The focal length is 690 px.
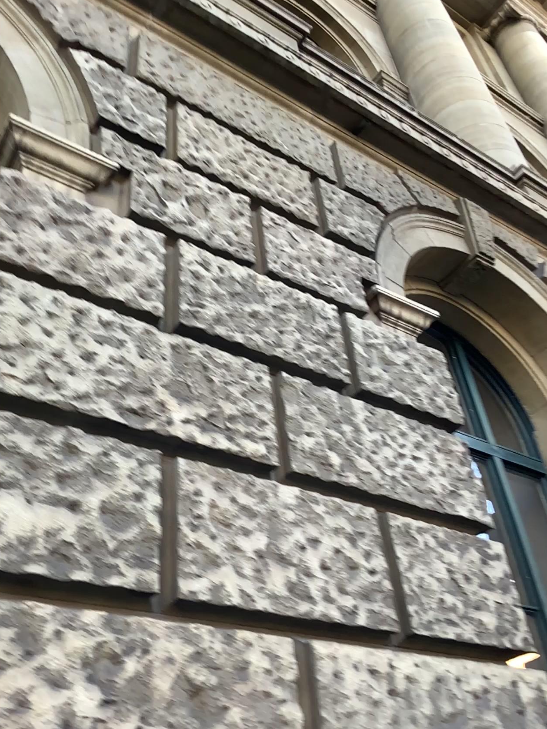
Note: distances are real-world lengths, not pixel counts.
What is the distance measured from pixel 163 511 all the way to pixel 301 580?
50 cm

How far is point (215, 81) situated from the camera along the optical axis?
3.85 m

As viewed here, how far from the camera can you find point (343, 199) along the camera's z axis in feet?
12.8

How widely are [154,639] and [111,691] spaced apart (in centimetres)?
18

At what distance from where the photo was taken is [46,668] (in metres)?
1.59

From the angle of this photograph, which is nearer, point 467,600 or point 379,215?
point 467,600

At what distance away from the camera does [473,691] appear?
2331 millimetres

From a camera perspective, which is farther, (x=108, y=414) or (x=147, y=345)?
(x=147, y=345)

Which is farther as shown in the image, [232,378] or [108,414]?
[232,378]

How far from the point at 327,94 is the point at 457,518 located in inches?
117

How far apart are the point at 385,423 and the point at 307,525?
2.44 ft

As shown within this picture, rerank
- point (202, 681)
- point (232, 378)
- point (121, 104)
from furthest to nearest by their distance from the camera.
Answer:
point (121, 104), point (232, 378), point (202, 681)

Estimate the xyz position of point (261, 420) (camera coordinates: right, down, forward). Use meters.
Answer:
(-0.04, 0.20, 2.50)

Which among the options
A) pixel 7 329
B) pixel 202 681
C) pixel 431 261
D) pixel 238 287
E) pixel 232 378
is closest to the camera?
pixel 202 681

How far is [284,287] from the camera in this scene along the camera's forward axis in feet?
10.1

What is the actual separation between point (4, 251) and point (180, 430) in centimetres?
82

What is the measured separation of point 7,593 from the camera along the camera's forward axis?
1.66m

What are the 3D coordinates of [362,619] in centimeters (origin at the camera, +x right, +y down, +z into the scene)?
(29, 83, 227)

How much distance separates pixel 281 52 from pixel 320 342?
7.45ft

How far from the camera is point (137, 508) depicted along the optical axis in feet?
6.55

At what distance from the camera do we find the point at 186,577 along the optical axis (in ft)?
6.50

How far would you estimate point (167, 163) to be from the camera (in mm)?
3099

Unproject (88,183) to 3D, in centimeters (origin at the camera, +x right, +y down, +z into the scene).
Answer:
(-74, -73, 276)
